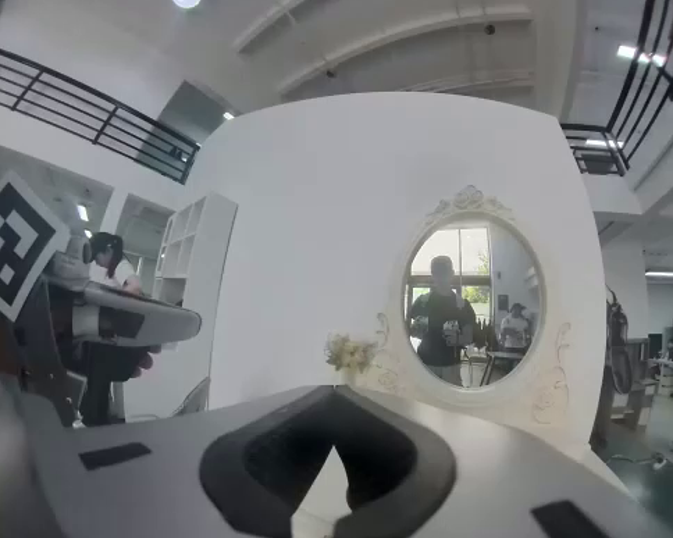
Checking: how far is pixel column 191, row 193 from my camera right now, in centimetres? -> That's 230.1 cm.
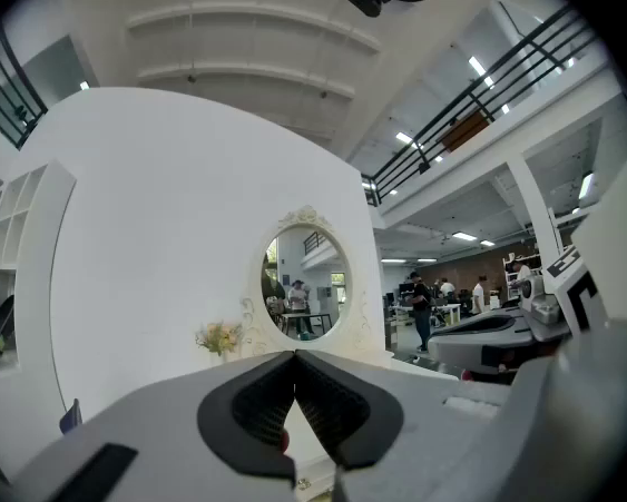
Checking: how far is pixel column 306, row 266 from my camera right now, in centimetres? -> That's 83.9 cm.
